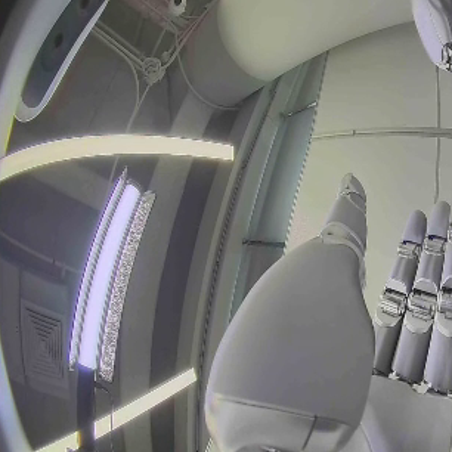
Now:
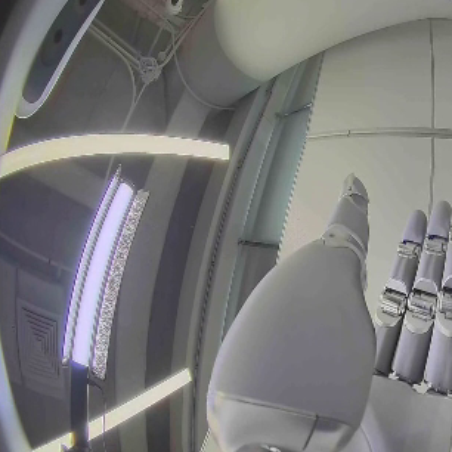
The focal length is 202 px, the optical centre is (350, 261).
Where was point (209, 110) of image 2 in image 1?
[212, 110]
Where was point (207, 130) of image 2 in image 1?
[211, 131]
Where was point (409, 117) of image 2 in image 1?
[415, 117]
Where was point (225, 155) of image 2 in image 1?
[229, 156]
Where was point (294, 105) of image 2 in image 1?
[298, 105]
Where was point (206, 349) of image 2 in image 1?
[210, 349]
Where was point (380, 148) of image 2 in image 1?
[385, 148]
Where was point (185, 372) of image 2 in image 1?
[190, 373]
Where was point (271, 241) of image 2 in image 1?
[276, 241]
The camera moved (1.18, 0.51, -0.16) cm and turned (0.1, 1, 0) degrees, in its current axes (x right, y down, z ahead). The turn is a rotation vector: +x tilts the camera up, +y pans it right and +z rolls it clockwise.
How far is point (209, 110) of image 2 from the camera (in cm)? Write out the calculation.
Match in image 1: (212, 110)
Lens distortion: too large to triangulate
Depth ~ 158.8 cm
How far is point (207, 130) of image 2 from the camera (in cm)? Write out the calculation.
Match in image 1: (211, 131)
Lens distortion: too large to triangulate
Depth ~ 162.7 cm
